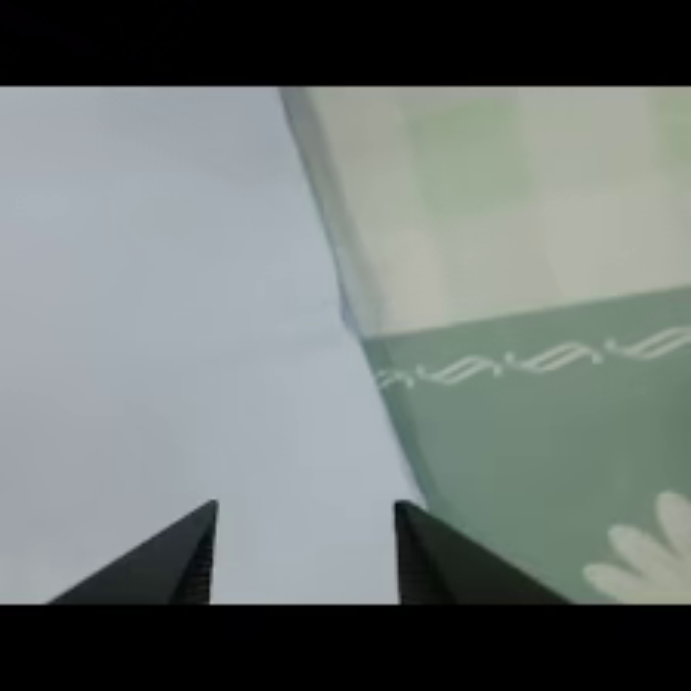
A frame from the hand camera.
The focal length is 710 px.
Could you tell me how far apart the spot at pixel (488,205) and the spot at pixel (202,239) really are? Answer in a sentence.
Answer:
Going straight from the spot at pixel (488,205) to the spot at pixel (202,239) covers 126 mm.
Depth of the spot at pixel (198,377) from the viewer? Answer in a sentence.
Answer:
Along the camera's viewing axis, the spot at pixel (198,377) is 336 mm out.
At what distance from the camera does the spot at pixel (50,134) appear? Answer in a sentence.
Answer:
Seen from the camera, the spot at pixel (50,134) lies at a depth of 332 mm.
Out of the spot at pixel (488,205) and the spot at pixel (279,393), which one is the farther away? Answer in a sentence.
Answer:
In terms of distance to the camera, between the spot at pixel (488,205) and the spot at pixel (279,393) the larger belongs to the spot at pixel (279,393).
